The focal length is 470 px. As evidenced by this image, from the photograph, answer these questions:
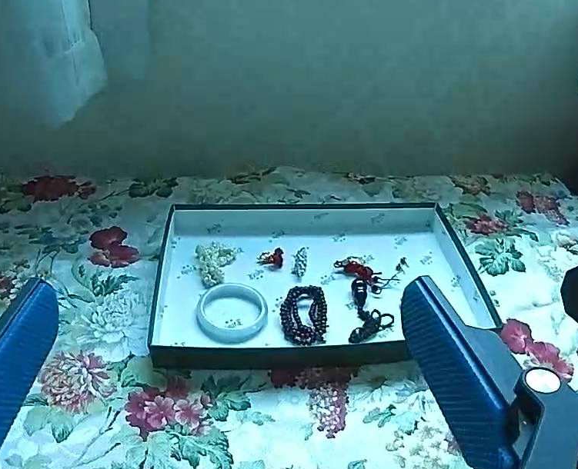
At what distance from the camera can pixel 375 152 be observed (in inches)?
31.10

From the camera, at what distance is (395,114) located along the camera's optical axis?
2.467ft

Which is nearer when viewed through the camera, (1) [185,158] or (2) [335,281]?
(2) [335,281]

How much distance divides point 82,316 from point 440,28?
64.8 cm

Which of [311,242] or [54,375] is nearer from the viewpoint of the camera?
[54,375]

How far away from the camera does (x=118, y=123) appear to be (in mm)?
686

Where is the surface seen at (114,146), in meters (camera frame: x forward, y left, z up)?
(0.704, 0.275, 0.136)

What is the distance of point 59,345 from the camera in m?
0.410

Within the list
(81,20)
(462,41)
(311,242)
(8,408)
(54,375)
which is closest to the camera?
(8,408)

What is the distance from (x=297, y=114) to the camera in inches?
28.65

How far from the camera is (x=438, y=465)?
35.0 centimetres

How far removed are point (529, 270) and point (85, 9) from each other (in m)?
0.621

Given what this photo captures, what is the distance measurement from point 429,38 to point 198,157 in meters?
0.420

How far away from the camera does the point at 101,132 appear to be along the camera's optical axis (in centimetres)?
68.9

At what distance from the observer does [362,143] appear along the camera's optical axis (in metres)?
0.776

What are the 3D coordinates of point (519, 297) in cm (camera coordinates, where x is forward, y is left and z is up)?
(50.9, -27.1, -8.2)

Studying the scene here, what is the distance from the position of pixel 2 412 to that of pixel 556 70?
93.1 cm

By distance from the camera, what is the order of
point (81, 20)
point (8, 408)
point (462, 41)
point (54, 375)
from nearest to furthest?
point (8, 408)
point (54, 375)
point (81, 20)
point (462, 41)

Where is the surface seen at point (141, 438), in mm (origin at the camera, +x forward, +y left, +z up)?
(352, 114, -172)

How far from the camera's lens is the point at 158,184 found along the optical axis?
67.3 centimetres

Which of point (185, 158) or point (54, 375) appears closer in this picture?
point (54, 375)

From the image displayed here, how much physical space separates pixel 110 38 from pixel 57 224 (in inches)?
10.07

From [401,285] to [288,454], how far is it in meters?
0.235
